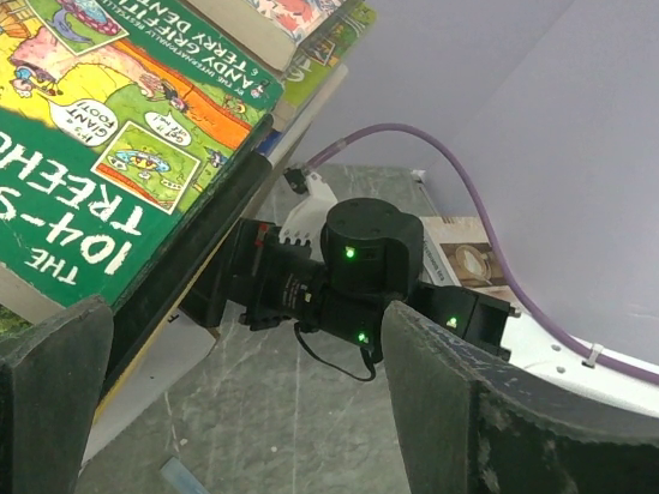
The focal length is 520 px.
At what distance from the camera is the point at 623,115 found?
82.0 cm

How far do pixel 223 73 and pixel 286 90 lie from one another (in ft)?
0.220

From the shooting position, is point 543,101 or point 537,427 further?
point 543,101

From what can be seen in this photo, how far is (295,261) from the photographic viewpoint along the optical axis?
0.456 metres

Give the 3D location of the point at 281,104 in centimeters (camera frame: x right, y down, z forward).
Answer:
(-3.2, -9.3, 33.9)

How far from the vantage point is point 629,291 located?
825 mm

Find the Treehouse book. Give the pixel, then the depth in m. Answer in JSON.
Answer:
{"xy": [36, 134], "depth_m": 0.198}

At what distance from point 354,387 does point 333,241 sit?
407mm

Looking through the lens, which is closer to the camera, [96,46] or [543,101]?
[96,46]

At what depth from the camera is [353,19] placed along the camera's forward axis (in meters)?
0.448

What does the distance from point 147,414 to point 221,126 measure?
1.435ft

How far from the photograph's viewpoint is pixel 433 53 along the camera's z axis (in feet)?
2.852

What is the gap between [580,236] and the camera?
882 millimetres

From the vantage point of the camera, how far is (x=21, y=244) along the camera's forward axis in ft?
0.568

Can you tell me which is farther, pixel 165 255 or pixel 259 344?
pixel 259 344

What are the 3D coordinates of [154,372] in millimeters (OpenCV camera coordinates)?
(-165, 118, 472)

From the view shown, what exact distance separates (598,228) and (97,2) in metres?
0.812

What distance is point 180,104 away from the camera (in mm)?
255
